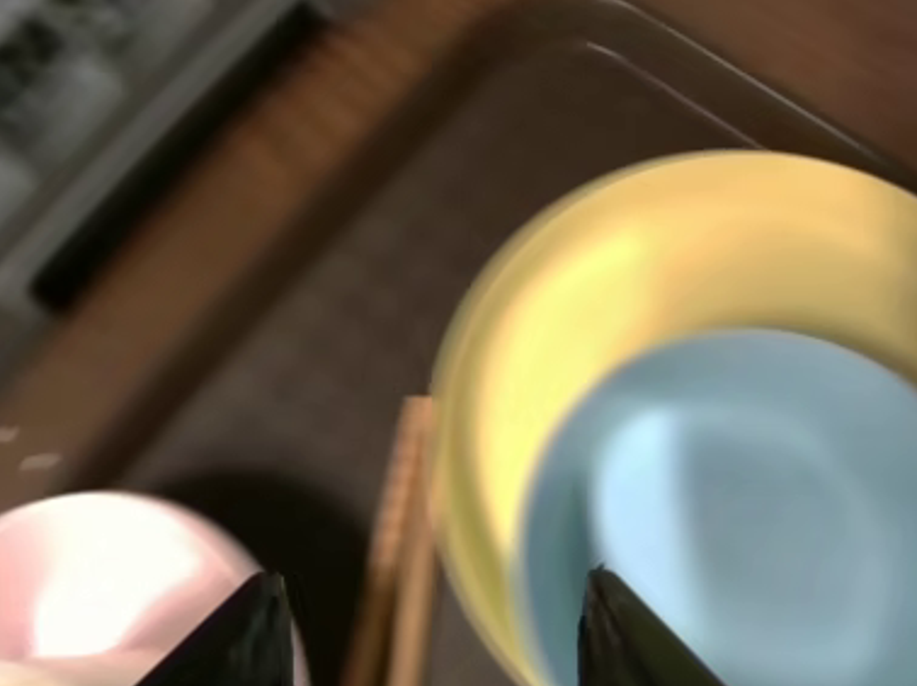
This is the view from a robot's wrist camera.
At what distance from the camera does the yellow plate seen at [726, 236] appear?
25.6 cm
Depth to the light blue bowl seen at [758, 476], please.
23.7 cm
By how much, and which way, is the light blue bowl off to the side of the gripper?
Right 10.0 cm
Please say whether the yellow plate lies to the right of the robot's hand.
Yes
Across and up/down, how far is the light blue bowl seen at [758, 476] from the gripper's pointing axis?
Right 10.0 cm, down 6.2 cm
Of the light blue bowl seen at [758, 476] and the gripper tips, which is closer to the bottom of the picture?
The gripper tips
